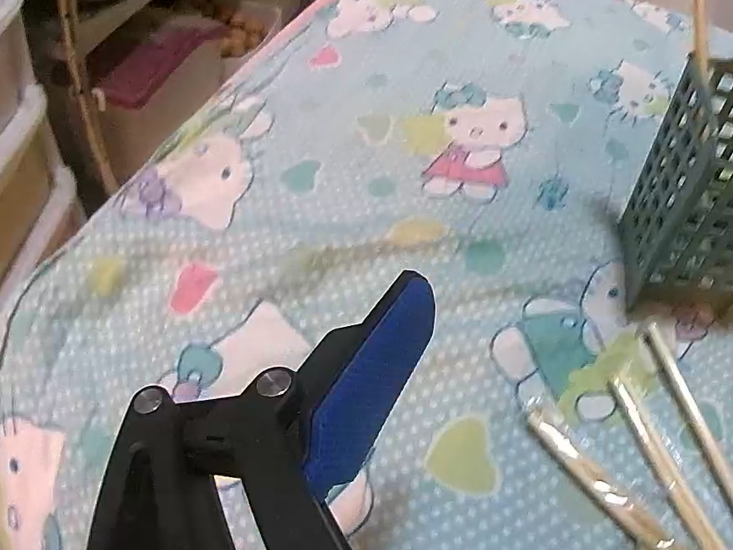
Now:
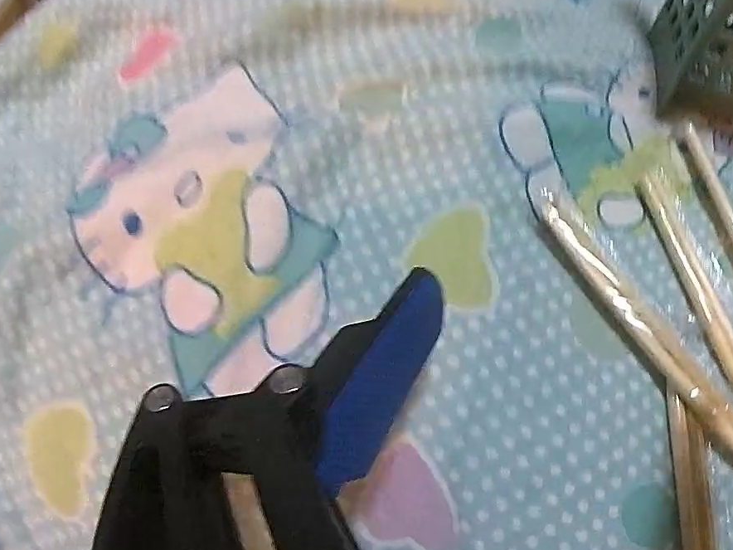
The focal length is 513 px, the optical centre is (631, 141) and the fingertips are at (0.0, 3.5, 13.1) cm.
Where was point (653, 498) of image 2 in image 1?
out of view
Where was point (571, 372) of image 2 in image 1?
[560, 536]
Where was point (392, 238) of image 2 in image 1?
[416, 445]
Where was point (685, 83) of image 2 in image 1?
[648, 283]
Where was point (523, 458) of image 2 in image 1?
out of view
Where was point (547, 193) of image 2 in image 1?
[532, 401]
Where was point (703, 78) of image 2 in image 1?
[663, 278]
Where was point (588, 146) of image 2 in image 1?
[565, 355]
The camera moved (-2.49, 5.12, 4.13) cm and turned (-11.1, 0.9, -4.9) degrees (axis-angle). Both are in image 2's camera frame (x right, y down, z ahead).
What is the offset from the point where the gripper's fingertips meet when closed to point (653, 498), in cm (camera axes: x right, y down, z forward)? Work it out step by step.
Same point in image 1: out of view, so can't triangulate
Estimated depth ≈ 12.7 cm
Right of the camera ≈ 0.7 cm
Down from the camera ≈ 10.8 cm
Offset = (right, down, depth) − fingertips = (0.7, 10.8, 12.7) − (0.0, 3.5, 13.1) = (0.7, 7.3, -0.4) cm
Between the fingers? no
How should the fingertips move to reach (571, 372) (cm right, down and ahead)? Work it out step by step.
Same point in image 1: (560, 536)
Lens distortion: too large to triangulate
Estimated depth ≈ 14.4 cm
Right of the camera ≈ -1.8 cm
Down from the camera ≈ 7.1 cm
Offset = (right, down, depth) − fingertips = (-1.8, 7.1, 14.4) − (0.0, 3.5, 13.1) = (-1.8, 3.6, 1.3) cm
Between the fingers? no
